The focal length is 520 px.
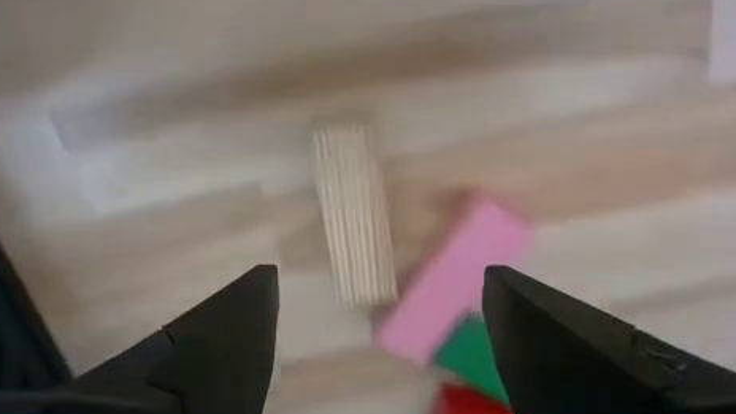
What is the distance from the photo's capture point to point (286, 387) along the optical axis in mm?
241

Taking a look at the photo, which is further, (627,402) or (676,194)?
(676,194)

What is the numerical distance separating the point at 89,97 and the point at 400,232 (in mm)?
128

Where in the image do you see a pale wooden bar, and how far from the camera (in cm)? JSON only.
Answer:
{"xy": [352, 214], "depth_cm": 20.3}

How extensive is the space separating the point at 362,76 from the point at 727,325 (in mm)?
195

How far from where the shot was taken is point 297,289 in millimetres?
218

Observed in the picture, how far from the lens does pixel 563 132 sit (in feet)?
0.637

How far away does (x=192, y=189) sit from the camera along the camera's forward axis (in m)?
0.197

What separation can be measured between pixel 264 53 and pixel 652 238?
0.170m

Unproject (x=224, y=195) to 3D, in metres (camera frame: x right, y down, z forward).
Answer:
(-0.057, -0.004, 0.199)

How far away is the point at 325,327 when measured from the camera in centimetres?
22.7

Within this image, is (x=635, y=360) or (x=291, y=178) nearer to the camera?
(x=635, y=360)

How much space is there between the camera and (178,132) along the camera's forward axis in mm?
187

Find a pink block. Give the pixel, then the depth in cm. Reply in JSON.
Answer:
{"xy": [454, 278], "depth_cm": 21.1}

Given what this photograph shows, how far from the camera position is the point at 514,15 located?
6.91 inches

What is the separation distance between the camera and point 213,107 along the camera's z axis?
184 millimetres

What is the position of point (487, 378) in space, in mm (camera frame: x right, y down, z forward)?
(51, 74, 227)

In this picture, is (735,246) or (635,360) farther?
(735,246)

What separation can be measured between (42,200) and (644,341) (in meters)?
0.209
